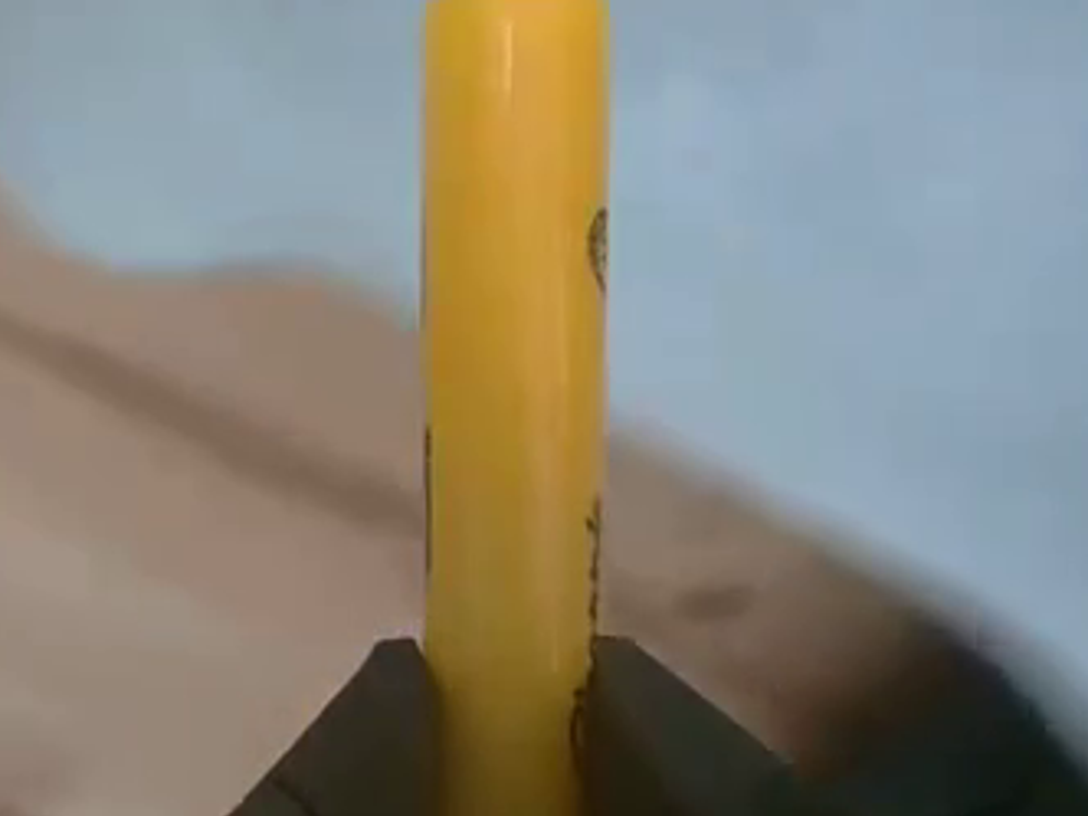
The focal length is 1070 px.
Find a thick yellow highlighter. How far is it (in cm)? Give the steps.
Location: (512, 103)
Edge pixels: (431, 530), (598, 531)
Size in pixels = sqrt((598 - 431)^2 + (531 - 530)^2) = 167 px
Physical size: about 1.5 cm
Depth = focal length * physical size / size in pixels = 1070 * 1.5 / 167 = 9.6 cm
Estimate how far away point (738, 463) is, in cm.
20.2
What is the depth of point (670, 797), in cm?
7.2
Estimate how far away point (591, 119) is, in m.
0.095
